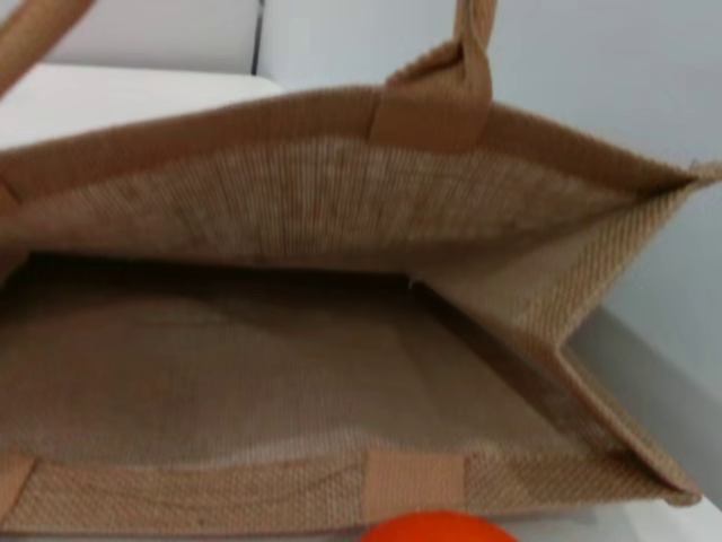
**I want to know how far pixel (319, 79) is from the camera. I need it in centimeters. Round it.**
I'd estimate 72 centimeters.

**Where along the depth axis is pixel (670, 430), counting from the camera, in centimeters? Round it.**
About 37 centimeters.

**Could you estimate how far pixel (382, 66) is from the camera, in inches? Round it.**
Approximately 24 inches.

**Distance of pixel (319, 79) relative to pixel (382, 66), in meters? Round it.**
Close to 0.13 meters.

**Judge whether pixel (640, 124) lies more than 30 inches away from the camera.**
No

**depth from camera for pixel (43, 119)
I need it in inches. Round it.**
Depth: 23 inches.

